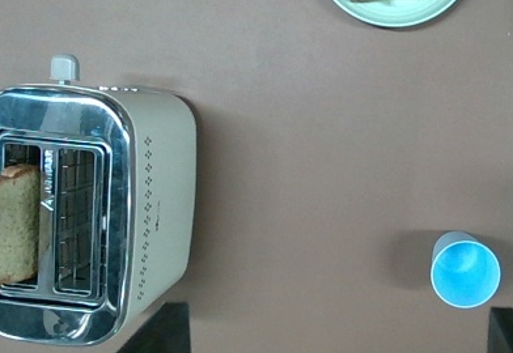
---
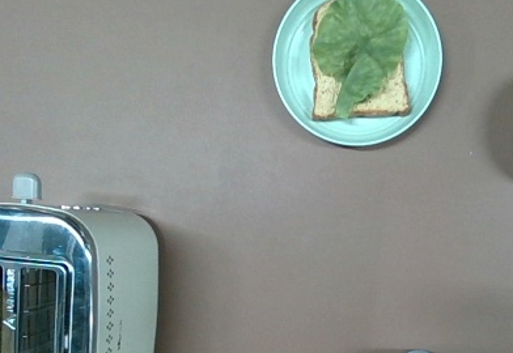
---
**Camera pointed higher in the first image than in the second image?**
No

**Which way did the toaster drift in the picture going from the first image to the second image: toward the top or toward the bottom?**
Toward the bottom

